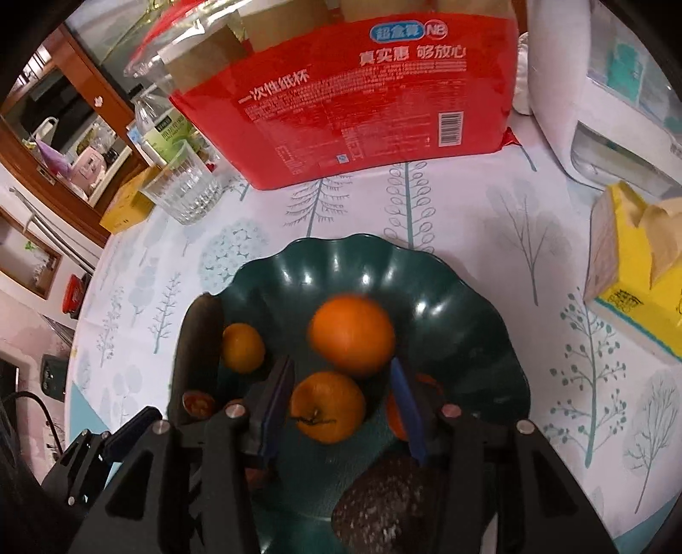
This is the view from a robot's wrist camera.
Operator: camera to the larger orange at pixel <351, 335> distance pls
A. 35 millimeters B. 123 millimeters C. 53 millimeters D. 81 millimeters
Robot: B
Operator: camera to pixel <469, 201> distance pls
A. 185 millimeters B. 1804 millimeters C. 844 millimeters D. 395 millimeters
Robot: A
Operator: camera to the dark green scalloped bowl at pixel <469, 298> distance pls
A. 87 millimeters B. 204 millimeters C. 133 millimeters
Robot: C
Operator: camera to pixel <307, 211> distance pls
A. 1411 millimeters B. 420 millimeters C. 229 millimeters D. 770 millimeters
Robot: C
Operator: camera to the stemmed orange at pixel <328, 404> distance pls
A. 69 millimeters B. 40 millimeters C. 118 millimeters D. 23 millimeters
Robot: C
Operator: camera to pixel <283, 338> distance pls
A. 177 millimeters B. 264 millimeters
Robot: A
